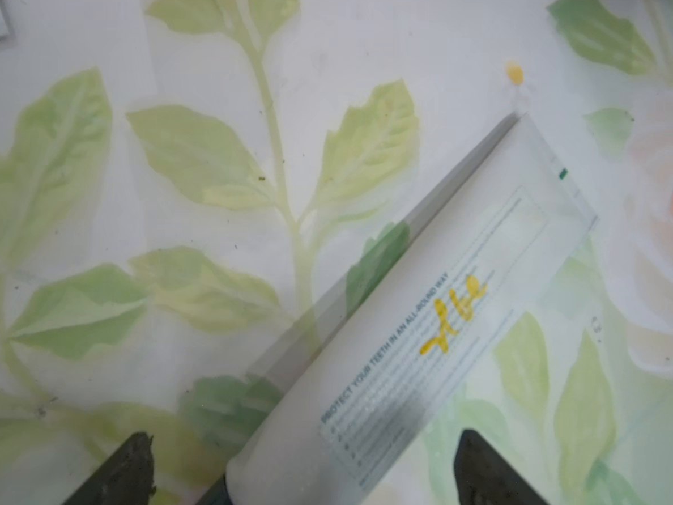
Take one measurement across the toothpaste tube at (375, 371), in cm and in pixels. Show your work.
True size ~ 4.0 cm
Opposite edges: (334, 337), (430, 418)
Apparent size = sqrt((430 - 334)**2 + (418 - 337)**2) = 126 px
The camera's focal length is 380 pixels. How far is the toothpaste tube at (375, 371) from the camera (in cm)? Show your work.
Depth = focal length * true size / apparent size = 380 * 4.0 / 126 = 12.1 cm
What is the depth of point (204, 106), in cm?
12.3
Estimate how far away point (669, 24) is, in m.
0.164
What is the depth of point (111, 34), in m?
0.119
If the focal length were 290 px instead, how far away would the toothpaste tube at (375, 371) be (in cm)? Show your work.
Depth = focal length * true size / apparent size = 290 * 4.0 / 126 = 9.2 cm
